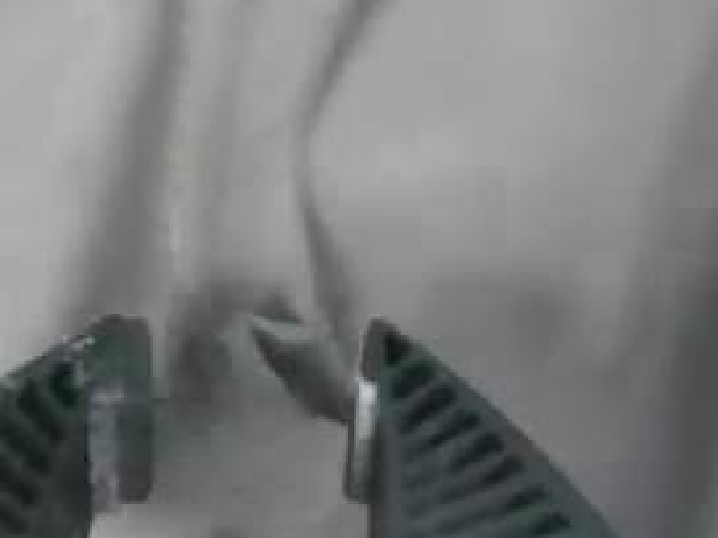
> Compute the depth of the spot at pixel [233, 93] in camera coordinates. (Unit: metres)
It's roughly 0.146 m from the lens.
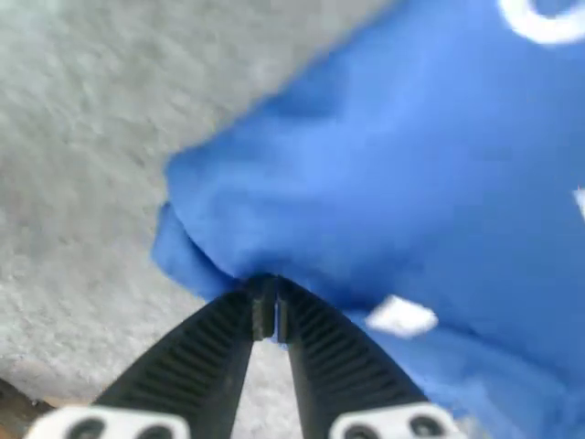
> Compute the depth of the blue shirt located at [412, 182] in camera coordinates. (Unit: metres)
It's roughly 0.121 m from the lens.
